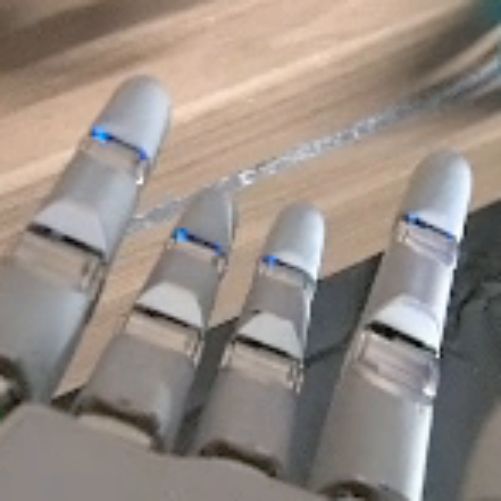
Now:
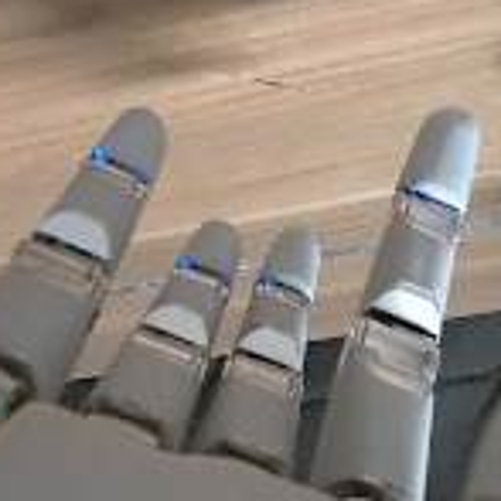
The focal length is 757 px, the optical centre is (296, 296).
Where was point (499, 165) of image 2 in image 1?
[365, 28]
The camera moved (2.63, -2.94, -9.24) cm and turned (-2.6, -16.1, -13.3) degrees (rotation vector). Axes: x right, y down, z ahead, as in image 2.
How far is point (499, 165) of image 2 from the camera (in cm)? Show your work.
Match in image 1: (365, 28)
Lens distortion: small, but non-square pixels can throw off triangulation
Estimated depth ≈ 34.1 cm
